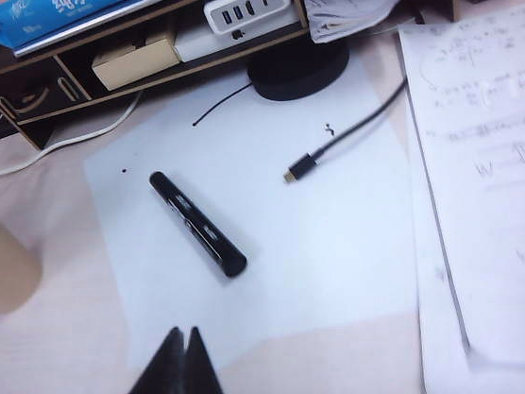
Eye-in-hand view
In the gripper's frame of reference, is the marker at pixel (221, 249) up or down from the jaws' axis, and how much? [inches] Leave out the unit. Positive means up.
-4.7
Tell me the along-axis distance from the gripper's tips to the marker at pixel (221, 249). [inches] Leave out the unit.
6.2
